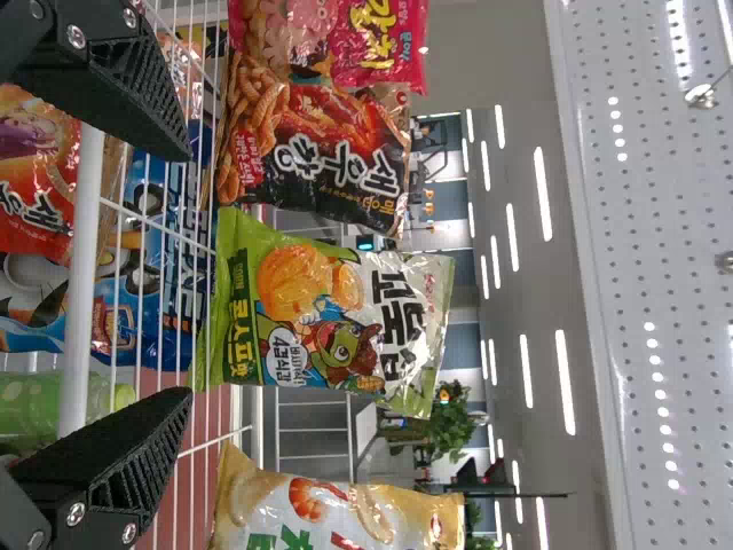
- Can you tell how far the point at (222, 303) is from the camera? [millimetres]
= 402
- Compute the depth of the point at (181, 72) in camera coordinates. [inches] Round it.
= 22
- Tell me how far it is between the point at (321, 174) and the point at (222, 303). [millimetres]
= 157
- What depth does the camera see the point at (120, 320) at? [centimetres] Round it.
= 42
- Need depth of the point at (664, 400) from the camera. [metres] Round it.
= 0.42
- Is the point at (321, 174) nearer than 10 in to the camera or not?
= no
